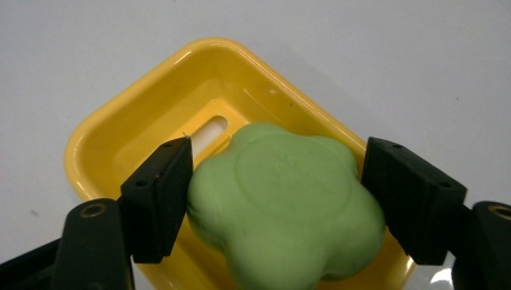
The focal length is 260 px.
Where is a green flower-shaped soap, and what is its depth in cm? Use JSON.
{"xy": [283, 199], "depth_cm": 7.4}
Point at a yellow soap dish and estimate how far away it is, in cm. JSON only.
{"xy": [150, 127], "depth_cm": 12.8}
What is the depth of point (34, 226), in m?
0.124
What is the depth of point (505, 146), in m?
0.149
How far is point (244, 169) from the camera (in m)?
0.081
